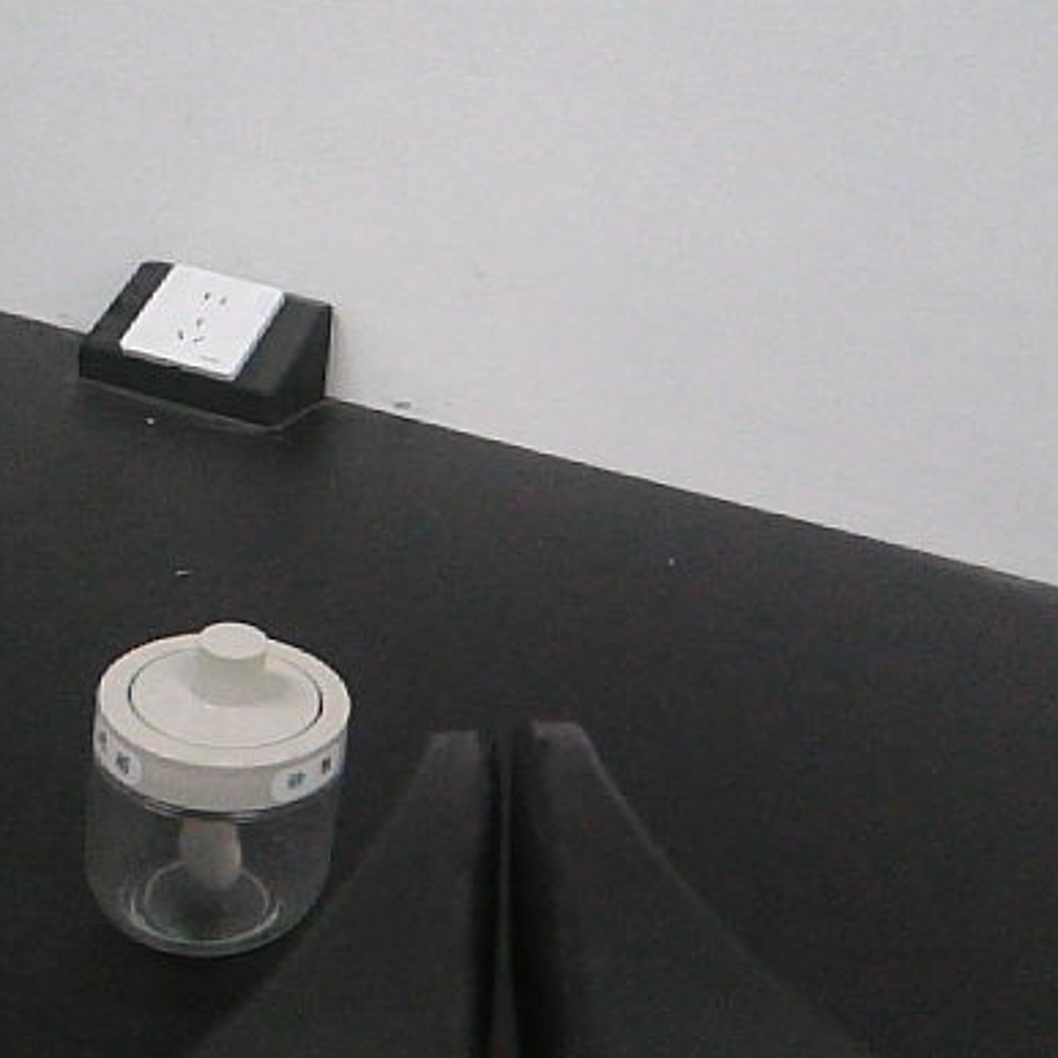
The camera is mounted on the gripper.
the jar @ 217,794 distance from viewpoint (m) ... 0.41
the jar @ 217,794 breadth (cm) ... 8
